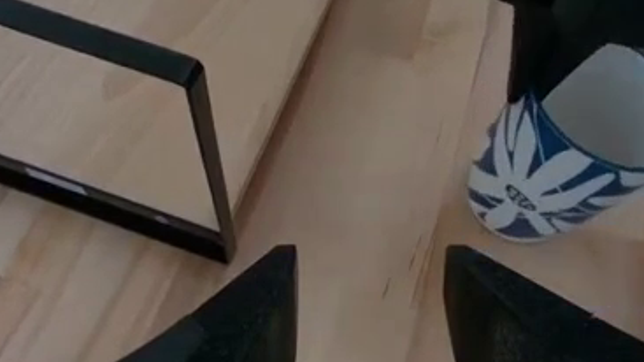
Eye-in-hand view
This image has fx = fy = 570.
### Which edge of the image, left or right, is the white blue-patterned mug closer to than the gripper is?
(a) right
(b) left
a

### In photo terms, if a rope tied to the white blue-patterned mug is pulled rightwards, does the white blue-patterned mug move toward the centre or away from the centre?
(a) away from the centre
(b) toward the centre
a

